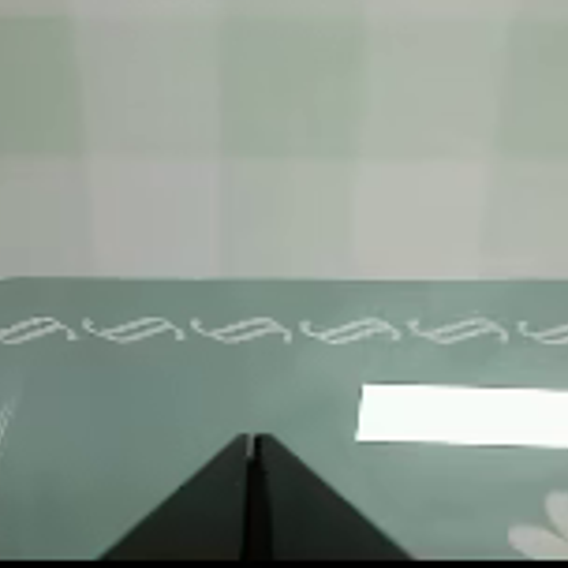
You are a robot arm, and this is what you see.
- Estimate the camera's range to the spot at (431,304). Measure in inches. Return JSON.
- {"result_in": 12}
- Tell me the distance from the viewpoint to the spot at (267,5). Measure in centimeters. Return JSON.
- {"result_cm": 25}
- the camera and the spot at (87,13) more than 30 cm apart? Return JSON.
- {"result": false}
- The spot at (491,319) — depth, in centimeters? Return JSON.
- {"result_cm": 30}
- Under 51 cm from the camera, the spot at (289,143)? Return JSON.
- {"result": true}
